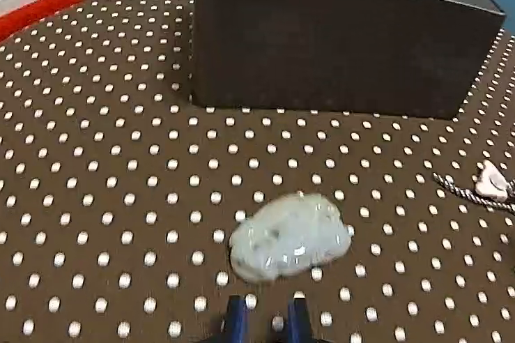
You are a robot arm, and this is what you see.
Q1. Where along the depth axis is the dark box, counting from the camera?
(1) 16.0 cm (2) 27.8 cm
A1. 1

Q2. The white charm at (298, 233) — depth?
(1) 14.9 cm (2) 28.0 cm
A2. 1

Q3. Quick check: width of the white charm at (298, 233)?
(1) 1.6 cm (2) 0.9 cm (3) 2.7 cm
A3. 3

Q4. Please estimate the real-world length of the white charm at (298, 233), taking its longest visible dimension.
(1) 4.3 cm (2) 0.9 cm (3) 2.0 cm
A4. 1

